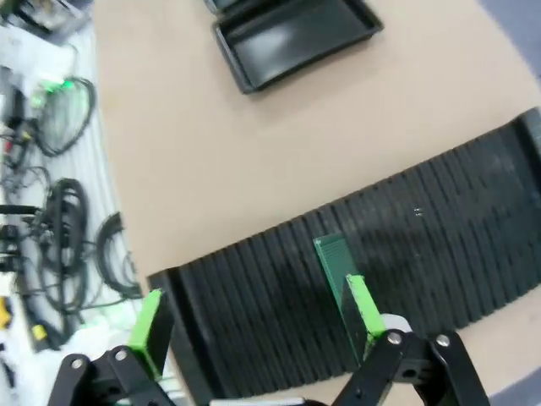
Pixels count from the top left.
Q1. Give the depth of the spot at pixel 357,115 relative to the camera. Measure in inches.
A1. 13.0 inches

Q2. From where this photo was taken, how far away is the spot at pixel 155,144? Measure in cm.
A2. 40.5 centimetres

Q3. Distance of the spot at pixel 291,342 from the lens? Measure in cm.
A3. 31.0 centimetres

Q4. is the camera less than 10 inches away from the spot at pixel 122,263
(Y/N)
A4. N

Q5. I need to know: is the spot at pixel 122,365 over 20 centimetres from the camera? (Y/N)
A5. N

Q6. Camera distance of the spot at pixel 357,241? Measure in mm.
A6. 302 millimetres

